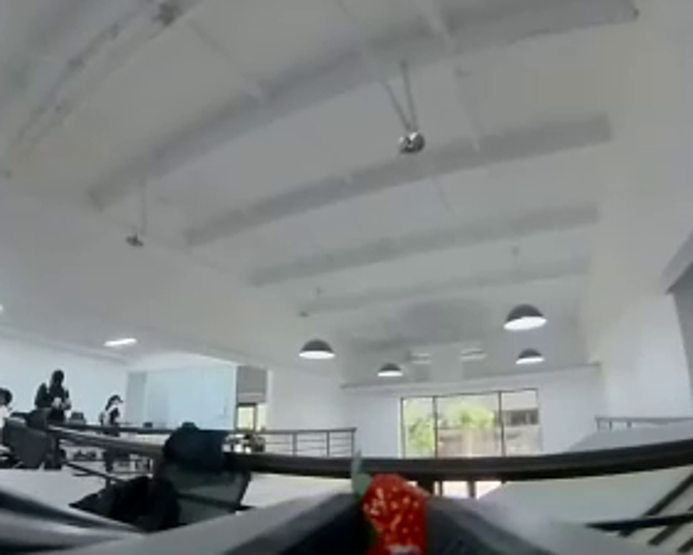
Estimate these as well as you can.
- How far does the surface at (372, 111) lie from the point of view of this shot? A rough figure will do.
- Around 319 cm.
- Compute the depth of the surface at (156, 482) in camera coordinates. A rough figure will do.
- It's about 130 cm away.
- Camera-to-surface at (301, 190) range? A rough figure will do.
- About 439 cm from the camera.
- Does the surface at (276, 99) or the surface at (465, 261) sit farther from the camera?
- The surface at (465, 261) is further away.
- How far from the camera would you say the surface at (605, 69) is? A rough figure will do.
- 241 cm or so.
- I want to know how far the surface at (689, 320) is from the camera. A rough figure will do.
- It's 257 cm away.
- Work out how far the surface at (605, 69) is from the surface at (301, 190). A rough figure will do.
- Approximately 334 cm.
